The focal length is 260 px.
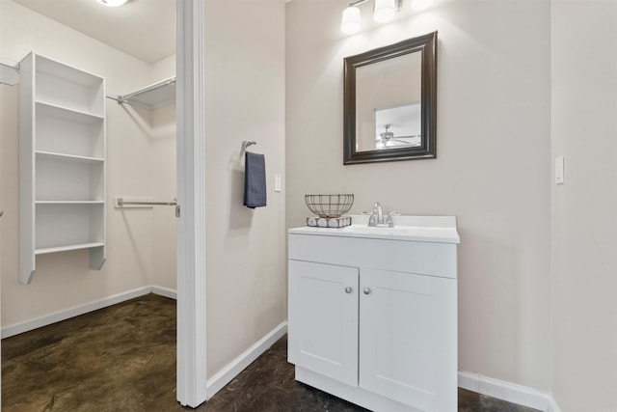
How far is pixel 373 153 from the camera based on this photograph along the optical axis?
1623 mm

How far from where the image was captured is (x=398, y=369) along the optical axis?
44.4 inches

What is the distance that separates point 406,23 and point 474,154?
868 mm

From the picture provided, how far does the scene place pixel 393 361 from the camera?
44.8 inches

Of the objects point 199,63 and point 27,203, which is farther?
point 27,203

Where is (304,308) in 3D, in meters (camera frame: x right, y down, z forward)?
(-0.02, 0.53, 1.35)

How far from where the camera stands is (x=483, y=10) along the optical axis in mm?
1347

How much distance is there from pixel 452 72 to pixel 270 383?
6.44 ft

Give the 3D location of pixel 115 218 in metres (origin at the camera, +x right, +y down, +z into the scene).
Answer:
(-1.87, 0.12, 2.53)

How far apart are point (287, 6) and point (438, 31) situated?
1.12 metres

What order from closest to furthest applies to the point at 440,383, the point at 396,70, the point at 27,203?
the point at 440,383, the point at 396,70, the point at 27,203

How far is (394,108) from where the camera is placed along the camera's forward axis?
1.58 metres

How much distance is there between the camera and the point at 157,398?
4.33 feet

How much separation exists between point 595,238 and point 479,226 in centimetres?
54

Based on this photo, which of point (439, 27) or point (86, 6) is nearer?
point (439, 27)

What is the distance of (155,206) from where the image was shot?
2857 mm

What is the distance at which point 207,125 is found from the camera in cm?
134

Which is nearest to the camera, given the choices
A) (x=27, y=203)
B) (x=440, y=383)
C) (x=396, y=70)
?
(x=440, y=383)

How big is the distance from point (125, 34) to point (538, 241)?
11.0ft

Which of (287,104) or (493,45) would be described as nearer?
(493,45)

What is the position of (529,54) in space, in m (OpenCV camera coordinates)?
(1.06, -0.73, 1.25)

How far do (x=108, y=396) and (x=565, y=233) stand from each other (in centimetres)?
226

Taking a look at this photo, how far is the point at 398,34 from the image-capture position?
1.55 m
